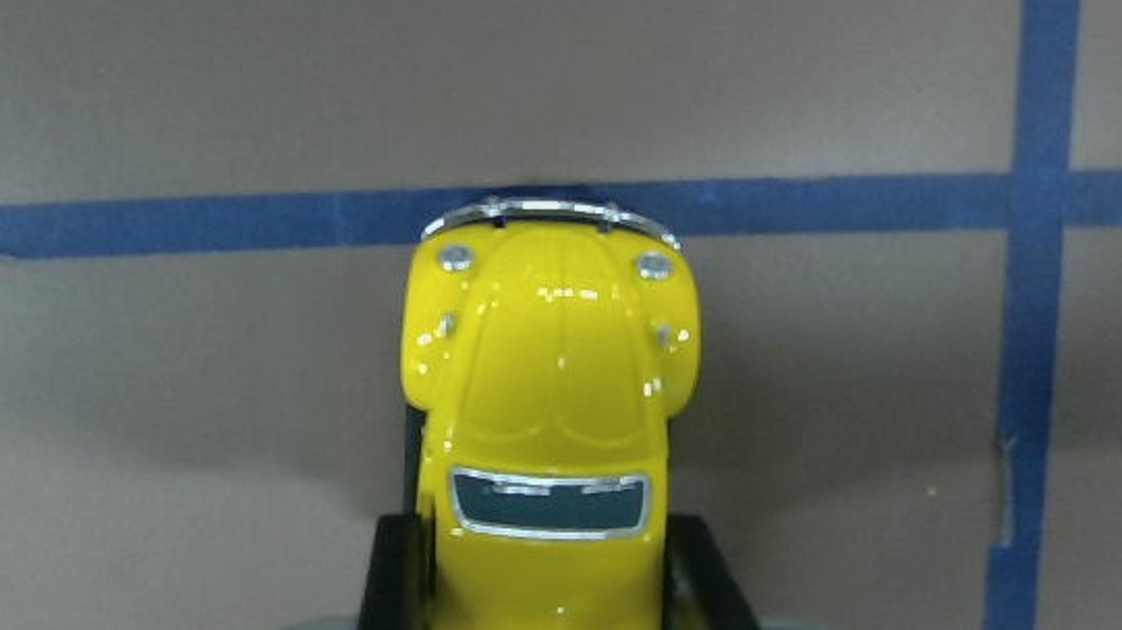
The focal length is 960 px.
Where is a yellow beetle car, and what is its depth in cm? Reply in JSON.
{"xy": [552, 309], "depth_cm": 14.3}
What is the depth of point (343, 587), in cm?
18.0
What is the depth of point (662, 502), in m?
0.14
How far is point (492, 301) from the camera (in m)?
0.14
